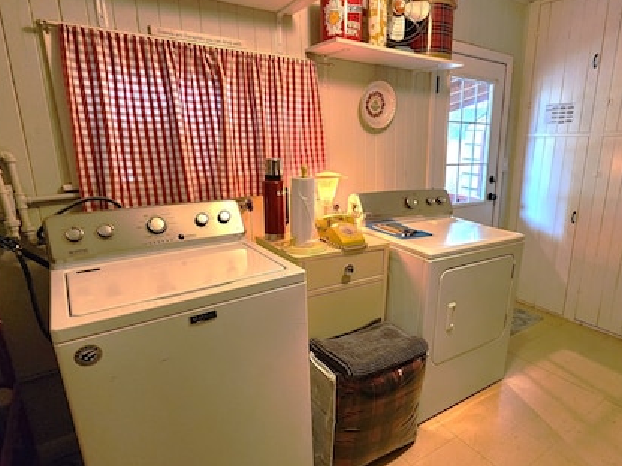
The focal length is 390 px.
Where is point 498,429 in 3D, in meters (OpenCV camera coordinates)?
(0.98, 1.02, 1.88)

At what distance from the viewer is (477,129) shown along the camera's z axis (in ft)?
9.88

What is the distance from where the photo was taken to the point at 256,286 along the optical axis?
1.28 meters

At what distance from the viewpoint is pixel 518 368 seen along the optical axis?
238 centimetres

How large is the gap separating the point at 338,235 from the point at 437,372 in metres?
0.89

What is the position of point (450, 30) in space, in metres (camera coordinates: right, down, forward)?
(0.81, -1.15, 2.15)

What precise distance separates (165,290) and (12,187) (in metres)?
0.84

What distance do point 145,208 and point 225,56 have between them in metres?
0.82

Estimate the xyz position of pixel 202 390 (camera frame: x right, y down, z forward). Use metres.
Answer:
(-0.33, 0.50, 1.26)

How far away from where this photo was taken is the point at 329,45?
2.00 metres

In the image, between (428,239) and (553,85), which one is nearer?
(428,239)

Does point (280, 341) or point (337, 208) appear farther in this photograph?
point (337, 208)

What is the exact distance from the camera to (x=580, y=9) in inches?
104

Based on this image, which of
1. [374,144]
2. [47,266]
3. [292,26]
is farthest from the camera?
[374,144]

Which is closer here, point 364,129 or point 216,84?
point 216,84

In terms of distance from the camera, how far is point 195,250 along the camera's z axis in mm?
1660

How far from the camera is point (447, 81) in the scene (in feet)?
8.82

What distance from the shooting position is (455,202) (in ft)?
9.90

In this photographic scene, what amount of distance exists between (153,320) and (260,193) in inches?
41.8

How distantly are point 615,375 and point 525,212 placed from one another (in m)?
1.47

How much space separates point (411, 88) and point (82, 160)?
1.92 metres

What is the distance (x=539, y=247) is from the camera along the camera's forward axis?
123 inches

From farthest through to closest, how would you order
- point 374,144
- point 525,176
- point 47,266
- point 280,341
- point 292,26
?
1. point 525,176
2. point 374,144
3. point 292,26
4. point 47,266
5. point 280,341
